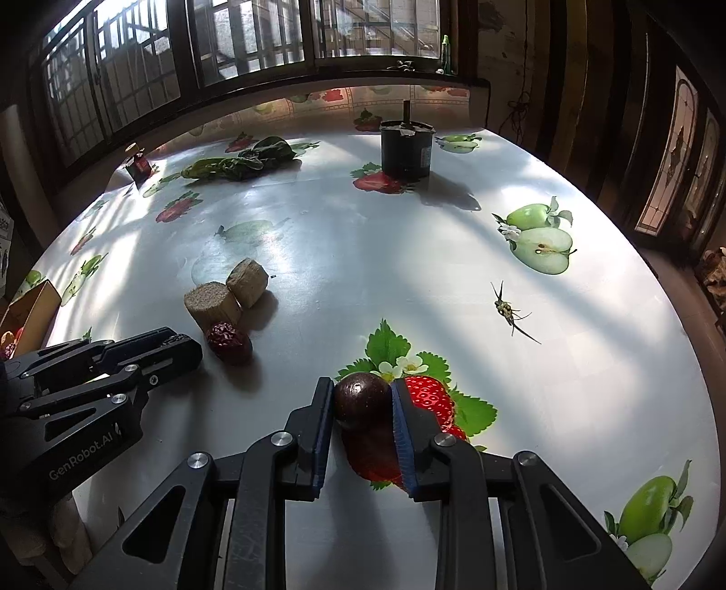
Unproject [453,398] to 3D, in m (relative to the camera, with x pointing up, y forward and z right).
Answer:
(-0.042, 0.126, 0.047)

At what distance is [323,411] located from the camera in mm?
93

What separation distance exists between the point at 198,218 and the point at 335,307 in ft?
0.71

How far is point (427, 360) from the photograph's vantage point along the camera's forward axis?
0.464 feet

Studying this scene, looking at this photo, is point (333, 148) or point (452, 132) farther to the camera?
point (452, 132)

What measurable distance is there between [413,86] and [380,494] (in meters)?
0.60

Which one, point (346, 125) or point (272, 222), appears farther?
point (346, 125)

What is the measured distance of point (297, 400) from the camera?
132 millimetres

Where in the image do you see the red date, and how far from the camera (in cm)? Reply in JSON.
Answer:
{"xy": [229, 341], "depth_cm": 13.5}

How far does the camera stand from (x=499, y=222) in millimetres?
222

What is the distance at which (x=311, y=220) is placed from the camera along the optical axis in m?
0.23

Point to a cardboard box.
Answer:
(27, 309)

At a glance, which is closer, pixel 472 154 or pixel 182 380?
pixel 182 380

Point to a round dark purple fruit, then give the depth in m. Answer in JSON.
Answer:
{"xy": [362, 402], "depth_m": 0.107}

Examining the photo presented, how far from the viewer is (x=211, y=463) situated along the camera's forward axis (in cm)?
6.3

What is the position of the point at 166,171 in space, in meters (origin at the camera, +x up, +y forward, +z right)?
(0.309, 0.441, -0.419)

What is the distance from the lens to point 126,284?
0.20 meters

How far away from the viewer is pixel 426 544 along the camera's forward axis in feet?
0.28

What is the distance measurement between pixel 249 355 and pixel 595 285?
0.776ft

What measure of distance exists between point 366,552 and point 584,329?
0.586 ft
